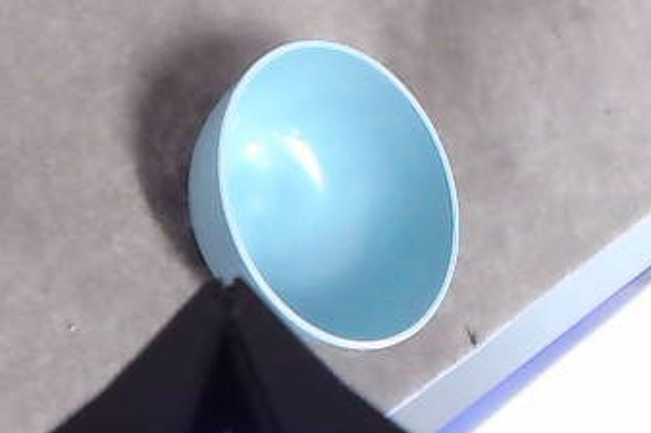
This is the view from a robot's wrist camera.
Measured left/right from the fingertips, the blue bowl @ x=336, y=191 sits 5 centimetres to the right.
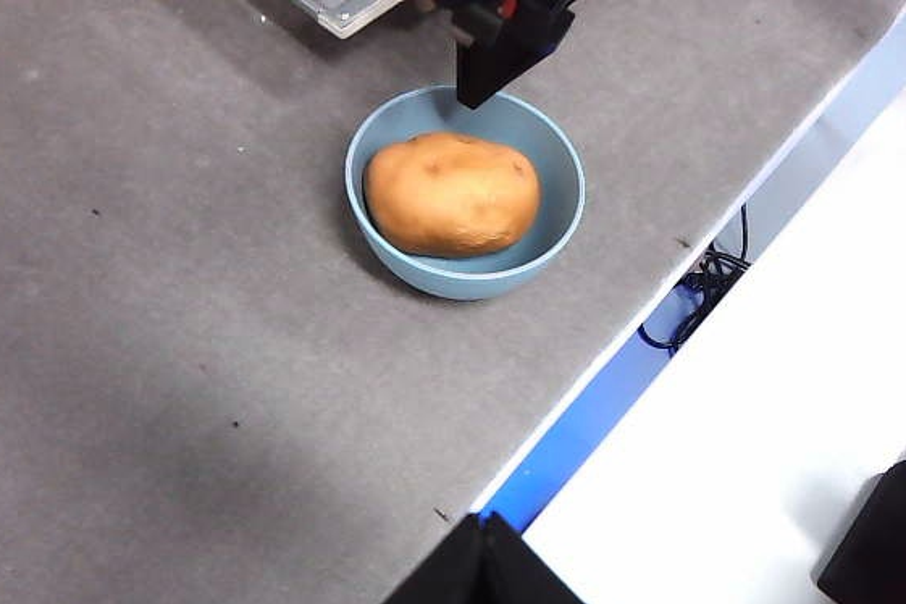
Measured left/right from the fingertips, the blue bowl @ x=556, y=226 sits 4 centimetres to the right.
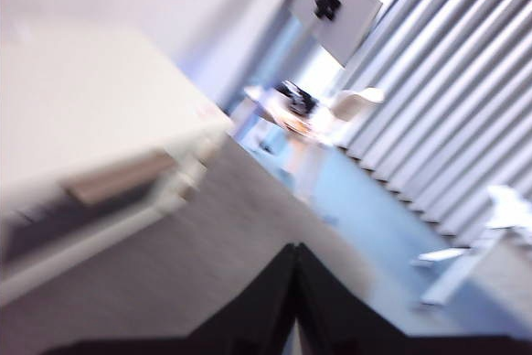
Measured left/right from the fingertips, the oven @ x=77, y=118 sits 22 centimetres to the left.
